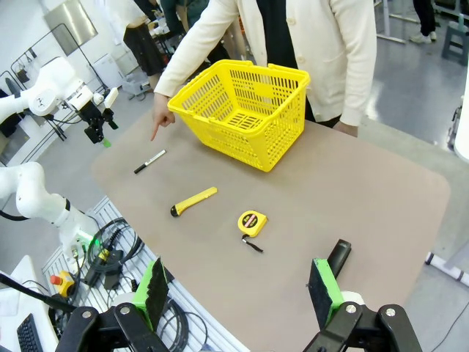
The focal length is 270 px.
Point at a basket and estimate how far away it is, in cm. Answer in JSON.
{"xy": [246, 111], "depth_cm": 90.2}
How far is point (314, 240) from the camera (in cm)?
56.7
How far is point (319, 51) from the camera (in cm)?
67.1
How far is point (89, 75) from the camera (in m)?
3.76
